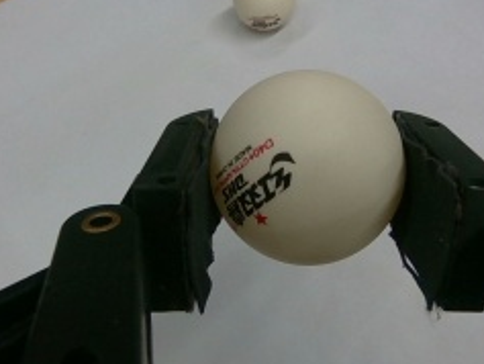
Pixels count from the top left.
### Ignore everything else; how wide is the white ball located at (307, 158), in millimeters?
33

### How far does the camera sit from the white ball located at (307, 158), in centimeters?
6.8

